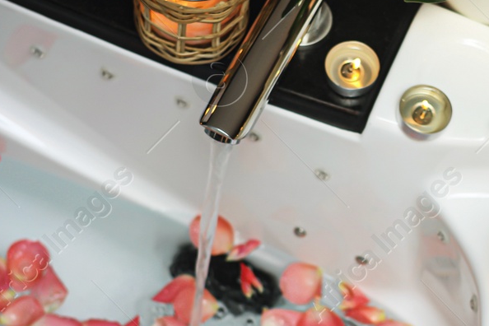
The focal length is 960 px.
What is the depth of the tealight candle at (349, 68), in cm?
88.1
